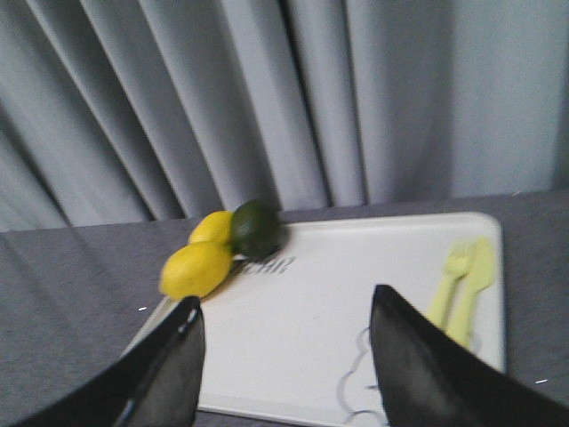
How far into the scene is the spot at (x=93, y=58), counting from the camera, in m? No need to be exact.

The spot at (x=93, y=58) lies at roughly 0.62 metres from the camera.

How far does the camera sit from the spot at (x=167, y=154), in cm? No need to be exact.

In this image, the depth of the spot at (x=167, y=154) is roughly 68 centimetres.

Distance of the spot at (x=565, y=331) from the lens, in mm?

The estimated depth of the spot at (x=565, y=331) from the camera is 362 millimetres.

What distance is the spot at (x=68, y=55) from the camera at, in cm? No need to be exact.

The camera sees the spot at (x=68, y=55) at a depth of 60 centimetres.

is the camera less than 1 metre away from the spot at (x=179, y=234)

Yes.

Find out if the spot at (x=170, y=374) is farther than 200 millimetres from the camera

No.

